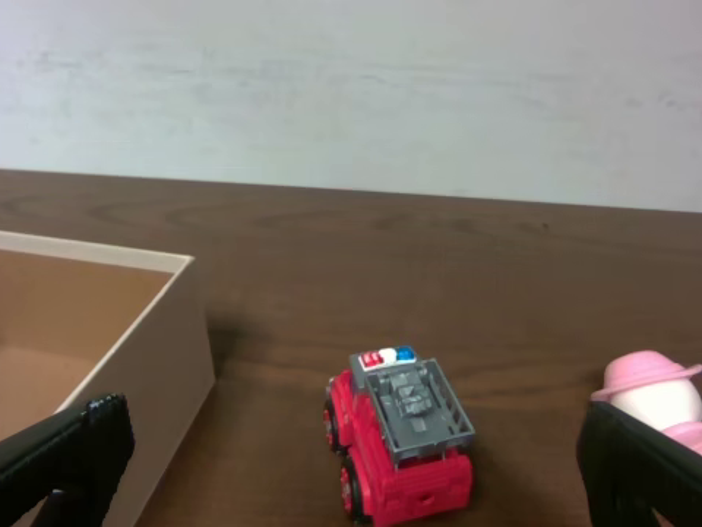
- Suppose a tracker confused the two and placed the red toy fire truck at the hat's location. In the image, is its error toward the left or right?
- Right
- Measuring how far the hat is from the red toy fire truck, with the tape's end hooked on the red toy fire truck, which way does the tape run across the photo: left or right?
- Right
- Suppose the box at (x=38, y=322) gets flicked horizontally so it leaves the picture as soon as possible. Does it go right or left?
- Left
